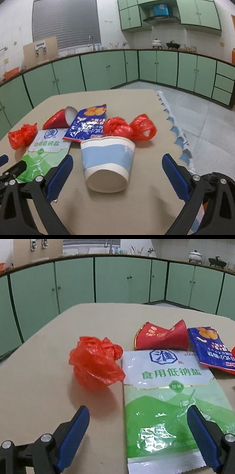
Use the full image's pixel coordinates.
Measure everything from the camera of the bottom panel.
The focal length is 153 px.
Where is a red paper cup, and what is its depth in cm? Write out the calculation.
Pixel: (162, 336)
Opposite edges: (135, 334), (188, 335)
Apparent size = sqrt((188 - 135)^2 + (335 - 334)^2) = 53 px
Actual size: about 8.4 cm
Depth = focal length * actual size / apparent size = 153 * 8.4 / 53 = 24.2 cm
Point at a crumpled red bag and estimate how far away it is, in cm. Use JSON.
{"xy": [95, 363], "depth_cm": 13.9}
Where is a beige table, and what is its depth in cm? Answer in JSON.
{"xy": [26, 405], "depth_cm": 15.3}
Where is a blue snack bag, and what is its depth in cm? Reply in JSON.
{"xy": [212, 350], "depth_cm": 22.2}
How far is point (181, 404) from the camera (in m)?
0.15
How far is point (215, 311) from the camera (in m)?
1.96
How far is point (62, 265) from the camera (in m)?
1.06
